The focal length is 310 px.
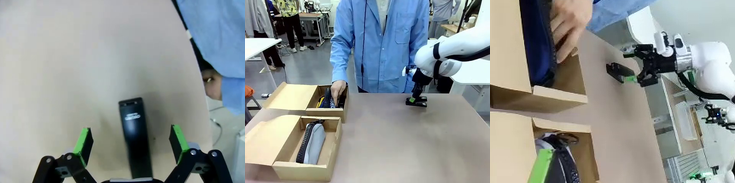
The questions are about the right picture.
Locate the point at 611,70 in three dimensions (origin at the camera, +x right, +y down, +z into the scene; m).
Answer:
(-0.003, -0.066, 1.005)

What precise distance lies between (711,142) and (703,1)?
148.4 cm

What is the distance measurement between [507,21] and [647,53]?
602 millimetres

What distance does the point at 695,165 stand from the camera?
2135 mm

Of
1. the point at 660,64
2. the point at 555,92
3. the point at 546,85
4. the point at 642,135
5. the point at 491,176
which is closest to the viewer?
the point at 491,176

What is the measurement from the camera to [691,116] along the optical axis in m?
2.258

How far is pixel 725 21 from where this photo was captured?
11.059 ft

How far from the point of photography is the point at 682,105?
2180mm

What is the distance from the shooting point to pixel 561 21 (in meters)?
0.573

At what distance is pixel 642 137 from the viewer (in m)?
1.107

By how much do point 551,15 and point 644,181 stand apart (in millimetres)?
651

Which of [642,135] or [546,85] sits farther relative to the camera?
[642,135]

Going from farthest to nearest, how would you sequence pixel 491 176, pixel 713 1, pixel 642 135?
1. pixel 713 1
2. pixel 642 135
3. pixel 491 176

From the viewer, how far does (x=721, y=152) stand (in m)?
3.012

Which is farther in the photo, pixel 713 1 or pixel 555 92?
pixel 713 1

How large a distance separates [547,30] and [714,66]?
1.827 ft

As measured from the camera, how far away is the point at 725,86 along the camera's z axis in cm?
88.9

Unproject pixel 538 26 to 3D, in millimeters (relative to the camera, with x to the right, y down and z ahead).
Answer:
(-142, -121, 568)

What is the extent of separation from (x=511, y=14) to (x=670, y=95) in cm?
172.7

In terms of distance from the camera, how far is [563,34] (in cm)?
58.8

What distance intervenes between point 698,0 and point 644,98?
2153 millimetres

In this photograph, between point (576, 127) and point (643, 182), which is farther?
point (643, 182)

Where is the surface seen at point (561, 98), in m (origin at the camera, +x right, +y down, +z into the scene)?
(-0.089, 0.012, 0.532)
